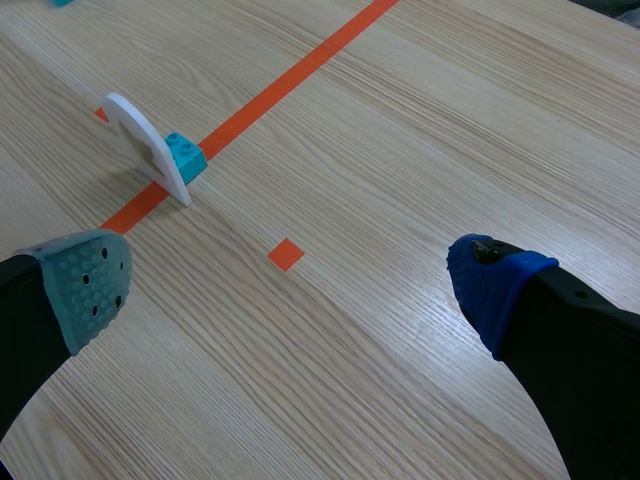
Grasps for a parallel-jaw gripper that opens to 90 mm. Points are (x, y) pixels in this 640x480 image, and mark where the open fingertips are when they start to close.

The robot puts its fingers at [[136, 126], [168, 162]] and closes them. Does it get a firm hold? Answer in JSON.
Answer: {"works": false, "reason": "finger_hits_object"}

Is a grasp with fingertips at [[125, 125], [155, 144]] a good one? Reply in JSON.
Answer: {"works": false, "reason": "too_narrow"}

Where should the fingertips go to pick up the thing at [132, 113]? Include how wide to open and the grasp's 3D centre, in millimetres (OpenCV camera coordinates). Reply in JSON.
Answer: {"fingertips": [[121, 149], [158, 120]], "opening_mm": 31, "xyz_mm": [-125, -69, 261]}

